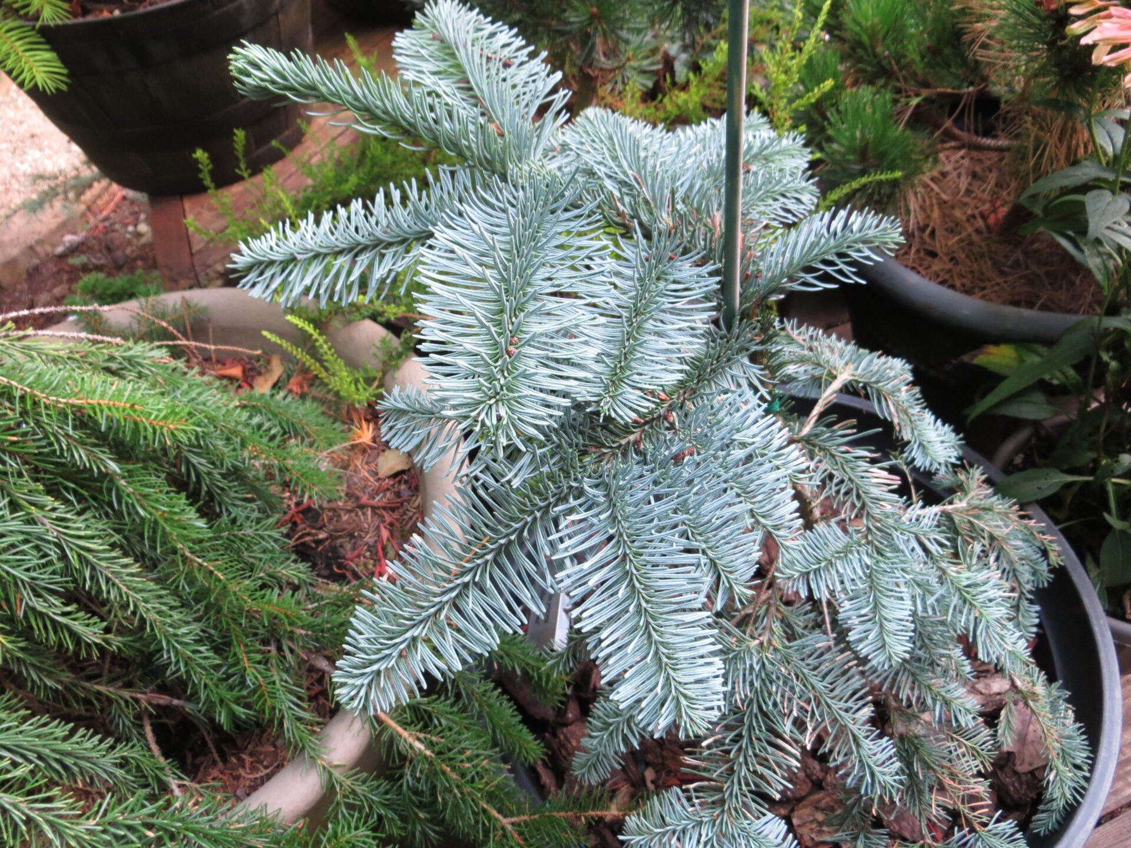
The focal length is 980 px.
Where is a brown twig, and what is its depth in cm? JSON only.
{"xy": [158, 753], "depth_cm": 41.5}
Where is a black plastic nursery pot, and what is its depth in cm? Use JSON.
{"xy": [940, 329], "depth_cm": 60.3}
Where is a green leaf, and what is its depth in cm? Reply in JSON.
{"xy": [1037, 368], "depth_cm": 52.7}
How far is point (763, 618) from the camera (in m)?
0.393
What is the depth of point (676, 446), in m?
0.318
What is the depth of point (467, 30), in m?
0.360
